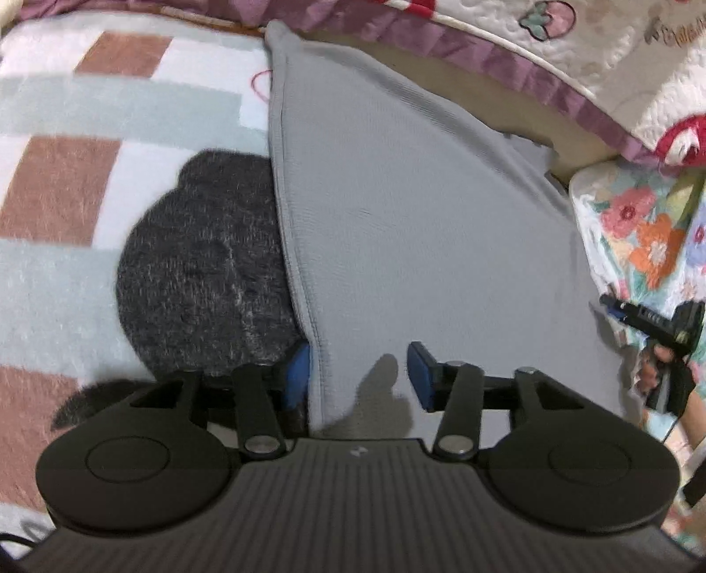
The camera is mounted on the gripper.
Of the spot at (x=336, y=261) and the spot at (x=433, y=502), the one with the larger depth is the spot at (x=336, y=261).
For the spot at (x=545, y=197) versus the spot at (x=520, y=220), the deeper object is the spot at (x=545, y=197).
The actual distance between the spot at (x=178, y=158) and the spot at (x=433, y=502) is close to 18.2 centimeters.
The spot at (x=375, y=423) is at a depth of 16.4 centimeters.
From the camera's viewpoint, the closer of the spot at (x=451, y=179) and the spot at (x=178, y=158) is the spot at (x=178, y=158).
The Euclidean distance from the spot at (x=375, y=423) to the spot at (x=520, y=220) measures 29.0 centimeters.
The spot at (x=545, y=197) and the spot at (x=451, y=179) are 22.7 centimeters apart.
